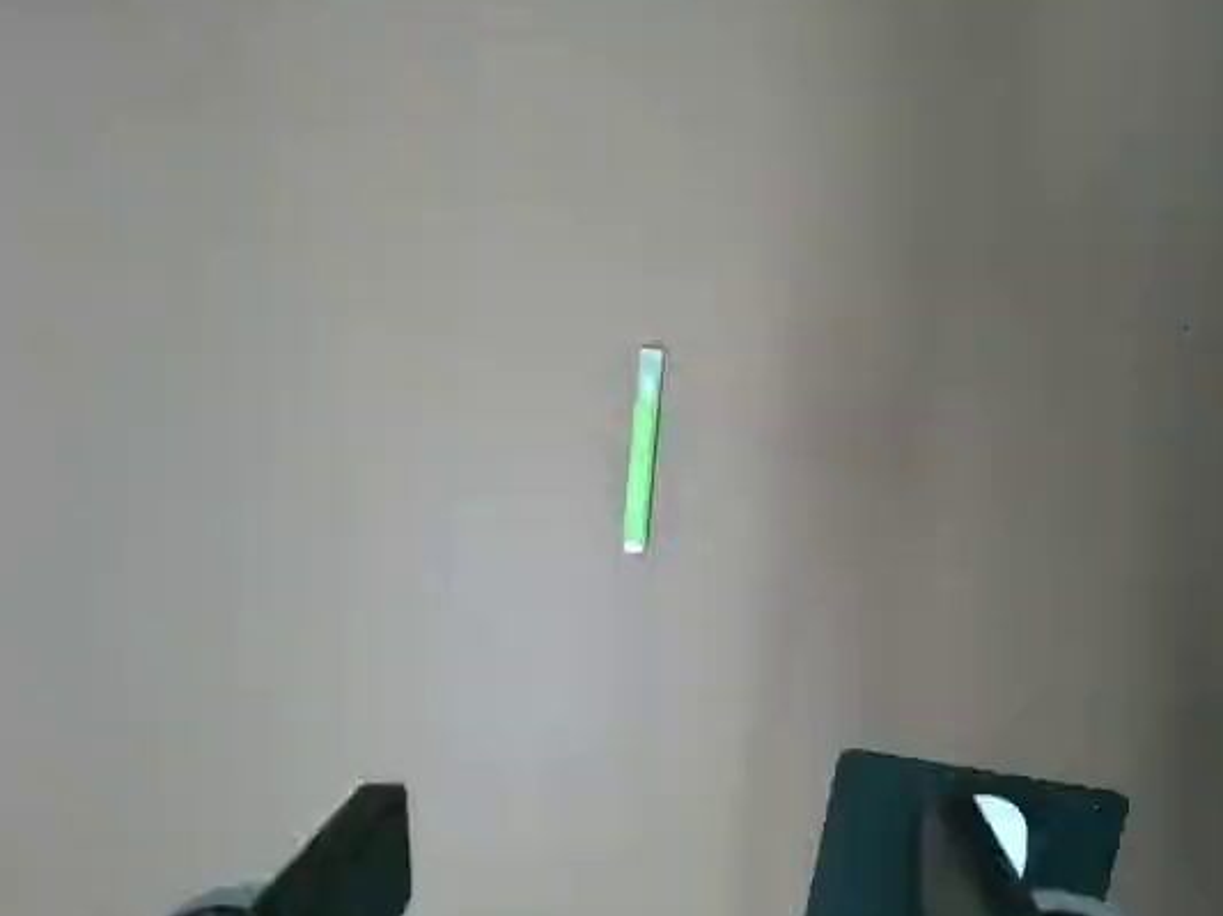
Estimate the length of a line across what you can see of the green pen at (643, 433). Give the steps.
True size ~ 13.7 cm
Edge pixels: (634, 554), (651, 346)
Size in pixels = sqrt((651 - 634)**2 + (554 - 346)**2) = 209 px
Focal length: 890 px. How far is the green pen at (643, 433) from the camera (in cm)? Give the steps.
Distance = focal length * true size / size in pixels = 890 * 13.7 / 209 = 58.3 cm
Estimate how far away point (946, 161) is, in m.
0.567
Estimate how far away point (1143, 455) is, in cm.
59.1
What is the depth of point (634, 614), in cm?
60.2
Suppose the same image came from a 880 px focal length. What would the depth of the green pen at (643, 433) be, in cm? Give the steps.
Distance = focal length * true size / size in pixels = 880 * 13.7 / 209 = 57.7 cm
